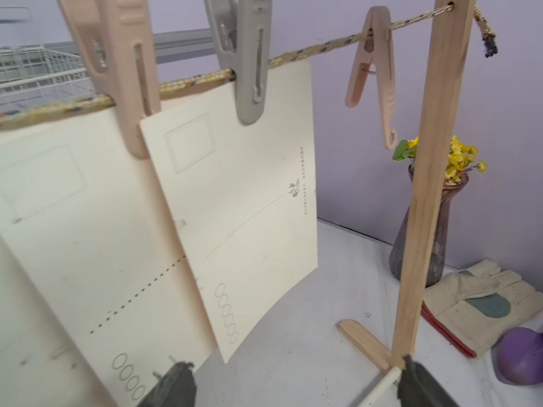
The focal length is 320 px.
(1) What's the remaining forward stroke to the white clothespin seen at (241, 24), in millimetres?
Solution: About 75 millimetres, forward only.
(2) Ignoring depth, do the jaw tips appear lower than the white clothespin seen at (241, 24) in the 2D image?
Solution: Yes.
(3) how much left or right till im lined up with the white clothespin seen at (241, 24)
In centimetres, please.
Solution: My estimate is 2.3 centimetres left.
